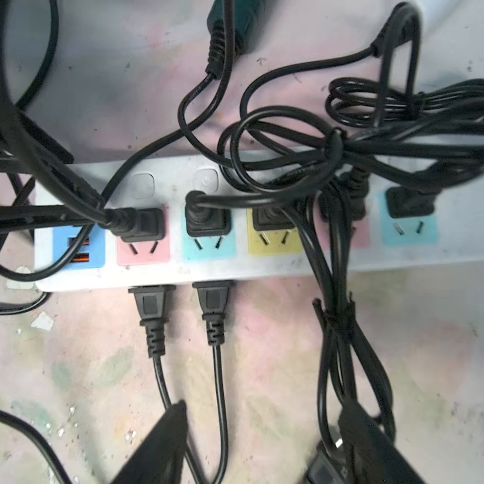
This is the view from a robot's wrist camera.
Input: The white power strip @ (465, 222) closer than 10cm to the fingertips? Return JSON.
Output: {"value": false}
